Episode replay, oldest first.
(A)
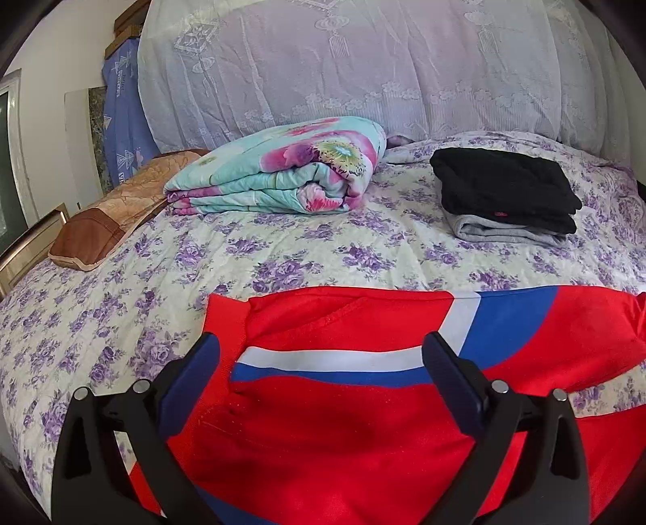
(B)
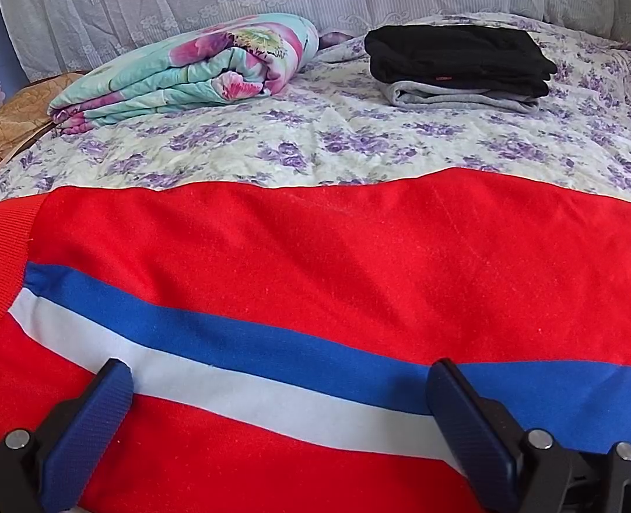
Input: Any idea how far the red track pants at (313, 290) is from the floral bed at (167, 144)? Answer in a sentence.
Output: Between the red track pants at (313, 290) and the floral bed at (167, 144), the distance is 27.4 cm.
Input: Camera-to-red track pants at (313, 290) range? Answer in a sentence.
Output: Relative to the camera, the red track pants at (313, 290) sit at a depth of 13.5 cm.
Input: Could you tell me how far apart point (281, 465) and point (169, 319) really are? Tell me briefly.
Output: The Euclidean distance from point (281, 465) to point (169, 319) measures 6.3 cm.
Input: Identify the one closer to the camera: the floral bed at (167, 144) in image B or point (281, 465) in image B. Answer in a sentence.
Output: Out of the floral bed at (167, 144) in image B and point (281, 465) in image B, closest to the camera is point (281, 465) in image B.
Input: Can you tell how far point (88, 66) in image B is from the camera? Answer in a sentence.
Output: Seen from the camera, point (88, 66) in image B lies at a depth of 76.4 cm.
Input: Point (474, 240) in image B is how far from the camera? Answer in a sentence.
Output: By my estimate, point (474, 240) in image B is 16.3 cm from the camera.
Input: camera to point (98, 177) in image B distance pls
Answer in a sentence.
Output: Along the camera's viewing axis, point (98, 177) in image B is 28.4 cm out.
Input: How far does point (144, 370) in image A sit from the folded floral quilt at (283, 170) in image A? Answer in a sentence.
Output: The actual distance between the folded floral quilt at (283, 170) in image A and point (144, 370) in image A is close to 34.5 cm.
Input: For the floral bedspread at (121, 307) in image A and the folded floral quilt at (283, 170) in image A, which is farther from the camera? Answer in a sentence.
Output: When the floral bedspread at (121, 307) in image A and the folded floral quilt at (283, 170) in image A are compared by camera distance, the farther is the folded floral quilt.
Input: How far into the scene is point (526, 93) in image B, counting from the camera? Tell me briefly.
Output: Point (526, 93) in image B sits 38.9 cm from the camera.
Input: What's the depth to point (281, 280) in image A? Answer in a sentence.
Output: Point (281, 280) in image A appears at a camera distance of 25.3 cm.
